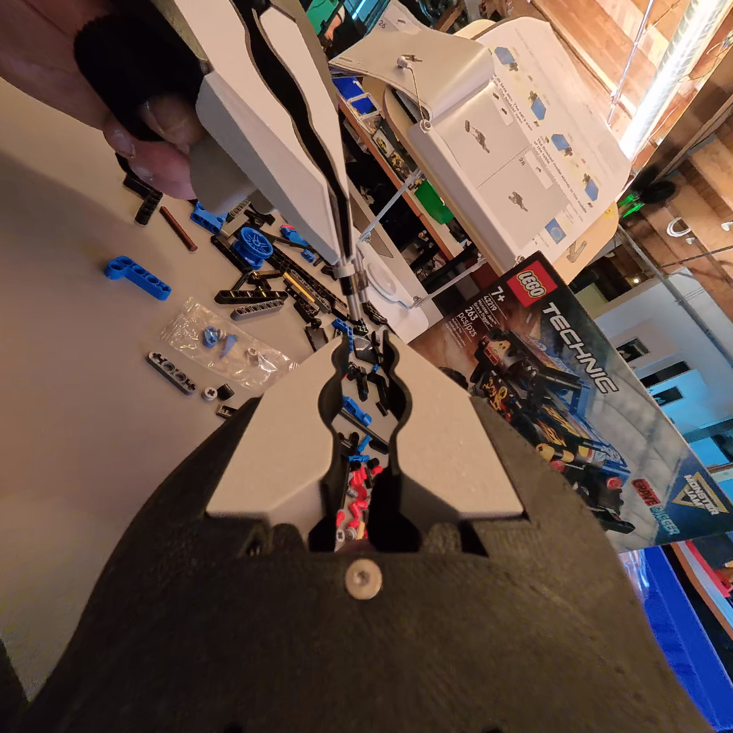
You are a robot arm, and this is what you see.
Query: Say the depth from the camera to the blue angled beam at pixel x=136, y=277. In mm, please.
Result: About 187 mm from the camera.
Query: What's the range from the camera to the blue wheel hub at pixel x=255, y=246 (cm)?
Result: The depth is 27.3 cm.
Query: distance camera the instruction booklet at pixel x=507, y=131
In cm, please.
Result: Somewhere near 39.7 cm.
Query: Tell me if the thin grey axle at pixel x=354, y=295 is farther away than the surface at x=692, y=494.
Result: nope
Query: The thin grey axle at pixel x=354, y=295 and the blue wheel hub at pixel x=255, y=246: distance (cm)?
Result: 18.3 cm
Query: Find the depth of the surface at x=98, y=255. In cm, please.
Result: Somewhere near 18.3 cm.
